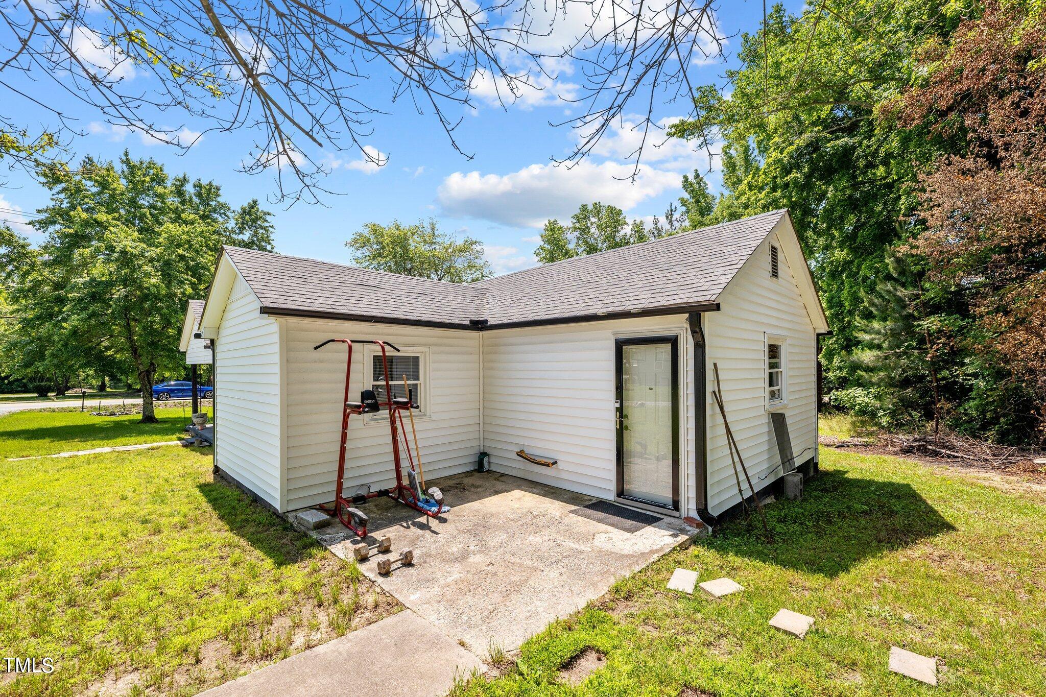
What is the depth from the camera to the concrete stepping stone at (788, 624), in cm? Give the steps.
Edge pixels: (774, 615), (808, 629)
True size parallel to the image plane ≈ 26.6 cm
Size in the image = sqrt((808 - 774)^2 + (629 - 615)^2) = 37 px
Focal length ≈ 410 px
Depth = focal length * true size / size in the image = 410 * 26.6 / 37 = 294.8 cm
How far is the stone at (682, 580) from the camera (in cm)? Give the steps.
Edge pixels: (669, 578), (695, 584)
True size parallel to the image plane ≈ 23.8 cm
Size in the image = sqrt((695 - 669)^2 + (584 - 578)^2) = 27 px
Depth = focal length * true size / size in the image = 410 * 23.8 / 27 = 361.4 cm
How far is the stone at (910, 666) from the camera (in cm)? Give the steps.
Edge pixels: (889, 658), (936, 672)
True size parallel to the image plane ≈ 30.4 cm
Size in the image = sqrt((936 - 889)^2 + (672 - 658)^2) = 49 px
Depth = focal length * true size / size in the image = 410 * 30.4 / 49 = 254.4 cm
